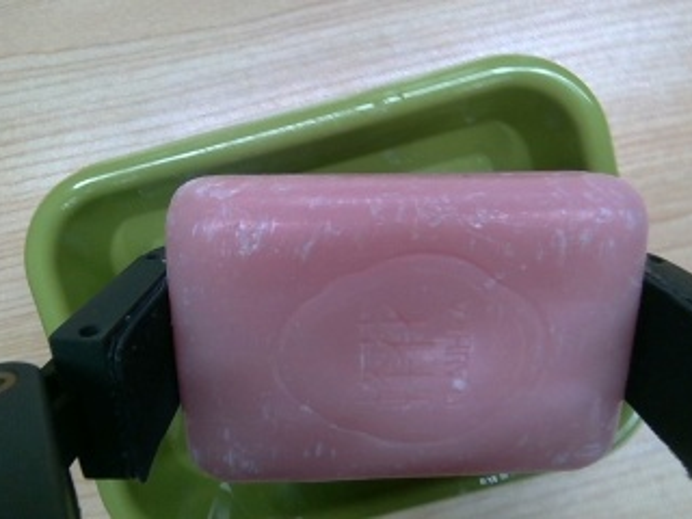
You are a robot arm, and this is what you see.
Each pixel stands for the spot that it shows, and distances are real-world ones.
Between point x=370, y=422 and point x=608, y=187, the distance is 5 cm.
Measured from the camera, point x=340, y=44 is 13 cm away.
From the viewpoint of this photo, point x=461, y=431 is 7 cm away.
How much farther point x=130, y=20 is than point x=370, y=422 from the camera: 6 cm.
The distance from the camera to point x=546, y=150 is 11 cm.
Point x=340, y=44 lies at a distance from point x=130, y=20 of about 6 cm.
